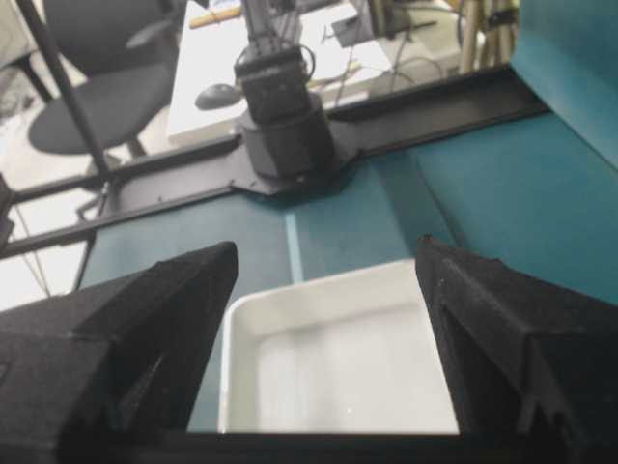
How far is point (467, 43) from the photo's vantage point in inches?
44.78

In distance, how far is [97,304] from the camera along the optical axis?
0.099 meters

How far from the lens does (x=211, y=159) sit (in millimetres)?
1004

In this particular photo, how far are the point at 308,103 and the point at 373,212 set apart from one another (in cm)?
18.2

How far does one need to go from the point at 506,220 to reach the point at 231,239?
33.6 centimetres

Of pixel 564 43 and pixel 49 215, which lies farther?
pixel 49 215

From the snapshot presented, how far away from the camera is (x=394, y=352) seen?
1.932 feet

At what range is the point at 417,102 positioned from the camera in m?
0.994

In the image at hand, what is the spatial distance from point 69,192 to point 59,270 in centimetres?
23.6

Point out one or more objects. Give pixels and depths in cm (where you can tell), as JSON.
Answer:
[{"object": "office chair", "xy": [115, 57], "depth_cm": 225.0}, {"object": "cluttered white desk", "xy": [229, 60]}]

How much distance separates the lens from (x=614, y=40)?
2.441 ft

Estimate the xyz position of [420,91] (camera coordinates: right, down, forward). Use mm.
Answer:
(183, -237, 994)

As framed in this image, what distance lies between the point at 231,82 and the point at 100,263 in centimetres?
65.7

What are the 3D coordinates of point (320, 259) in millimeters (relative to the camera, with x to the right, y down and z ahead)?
(17, 22, 729)

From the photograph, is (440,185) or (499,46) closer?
(440,185)

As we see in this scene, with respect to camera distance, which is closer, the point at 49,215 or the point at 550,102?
the point at 550,102

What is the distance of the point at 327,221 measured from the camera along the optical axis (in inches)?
31.00

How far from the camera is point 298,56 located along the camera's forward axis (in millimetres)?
829
